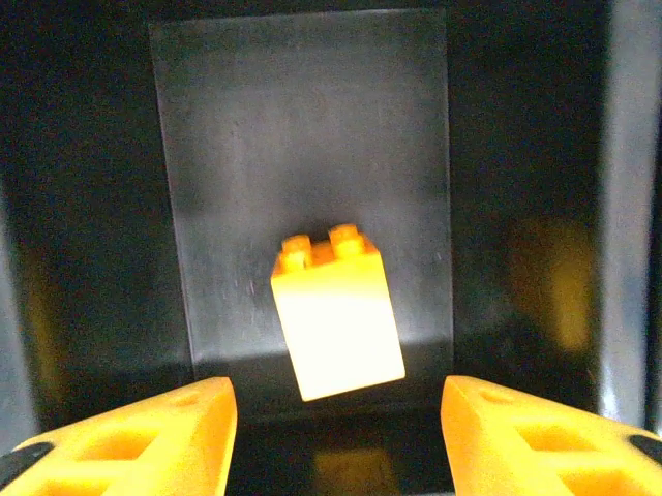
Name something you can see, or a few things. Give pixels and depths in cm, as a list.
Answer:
- yellow-orange brick (336,315): 11.3 cm
- bin floor (310,134): 13.9 cm

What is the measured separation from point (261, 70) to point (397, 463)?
13.6cm

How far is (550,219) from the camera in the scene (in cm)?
9.4

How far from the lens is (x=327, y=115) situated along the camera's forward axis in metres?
0.138

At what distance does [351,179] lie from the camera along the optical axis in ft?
0.465

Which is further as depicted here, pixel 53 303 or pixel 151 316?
pixel 151 316

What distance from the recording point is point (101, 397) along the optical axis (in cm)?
9.8

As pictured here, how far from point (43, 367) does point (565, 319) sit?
0.112 meters

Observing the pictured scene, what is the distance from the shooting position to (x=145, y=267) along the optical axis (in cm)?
12.3

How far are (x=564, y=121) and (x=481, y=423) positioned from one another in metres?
0.065

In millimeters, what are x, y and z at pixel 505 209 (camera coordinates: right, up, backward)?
(48, 11, -113)

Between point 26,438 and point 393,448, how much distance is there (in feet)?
0.341

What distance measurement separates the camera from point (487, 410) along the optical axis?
73mm

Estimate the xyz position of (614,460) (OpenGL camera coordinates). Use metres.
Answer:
(0.040, -0.030, -0.057)

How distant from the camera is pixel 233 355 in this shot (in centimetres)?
15.0

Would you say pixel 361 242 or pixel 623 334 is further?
pixel 361 242

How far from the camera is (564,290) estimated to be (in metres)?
0.091

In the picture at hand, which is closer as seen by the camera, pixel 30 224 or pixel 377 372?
pixel 30 224
